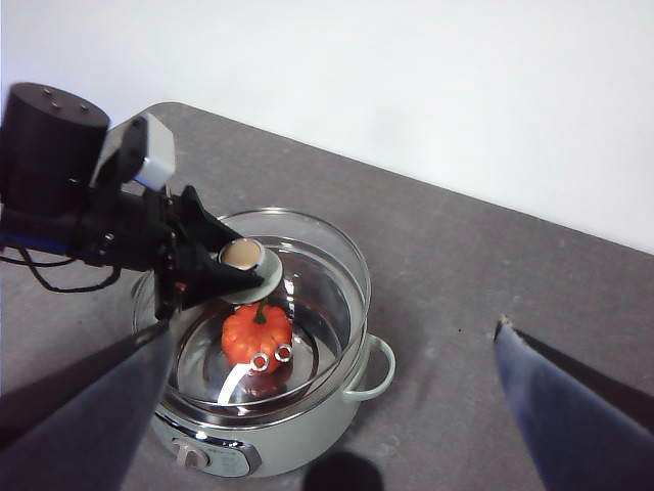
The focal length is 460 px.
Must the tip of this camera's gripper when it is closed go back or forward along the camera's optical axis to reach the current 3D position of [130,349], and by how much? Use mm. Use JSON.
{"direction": "back", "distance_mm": 28}

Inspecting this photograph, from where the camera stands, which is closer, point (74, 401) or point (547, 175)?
point (74, 401)

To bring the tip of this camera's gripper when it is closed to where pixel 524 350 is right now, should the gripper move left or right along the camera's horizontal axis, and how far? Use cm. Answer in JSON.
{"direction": "right", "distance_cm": 4.6}

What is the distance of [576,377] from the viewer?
9.6cm

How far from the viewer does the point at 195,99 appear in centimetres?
101.7

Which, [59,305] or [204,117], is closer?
[59,305]

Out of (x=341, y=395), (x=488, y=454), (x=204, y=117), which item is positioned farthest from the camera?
(x=204, y=117)

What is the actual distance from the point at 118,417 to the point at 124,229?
279 mm

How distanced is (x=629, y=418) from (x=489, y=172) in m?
0.76

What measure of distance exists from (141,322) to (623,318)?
62.7 centimetres

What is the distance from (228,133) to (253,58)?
0.16 meters

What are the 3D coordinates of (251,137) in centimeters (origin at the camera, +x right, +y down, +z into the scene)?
(-17.3, -22.2, 95.8)

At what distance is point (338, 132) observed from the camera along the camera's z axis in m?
0.90

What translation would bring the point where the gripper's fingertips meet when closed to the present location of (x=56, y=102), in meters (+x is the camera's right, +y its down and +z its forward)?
(-0.182, -0.119, 0.169)

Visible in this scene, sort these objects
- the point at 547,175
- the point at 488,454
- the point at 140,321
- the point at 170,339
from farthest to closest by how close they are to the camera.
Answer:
1. the point at 547,175
2. the point at 488,454
3. the point at 140,321
4. the point at 170,339

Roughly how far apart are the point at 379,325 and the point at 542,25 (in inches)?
18.20

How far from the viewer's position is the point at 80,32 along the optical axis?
3.430 ft

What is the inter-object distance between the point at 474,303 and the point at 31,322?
0.61 m

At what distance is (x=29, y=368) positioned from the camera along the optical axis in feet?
1.89

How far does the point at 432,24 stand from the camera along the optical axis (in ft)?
2.26

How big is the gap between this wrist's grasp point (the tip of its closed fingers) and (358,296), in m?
0.37

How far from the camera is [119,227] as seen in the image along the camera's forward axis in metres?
0.35

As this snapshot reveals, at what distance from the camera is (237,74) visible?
3.018ft

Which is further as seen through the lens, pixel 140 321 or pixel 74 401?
pixel 140 321

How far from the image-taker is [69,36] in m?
1.07

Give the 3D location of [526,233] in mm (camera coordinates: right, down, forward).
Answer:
(317, -17, 766)

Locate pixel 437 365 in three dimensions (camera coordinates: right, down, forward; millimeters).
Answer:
(132, 157, 594)
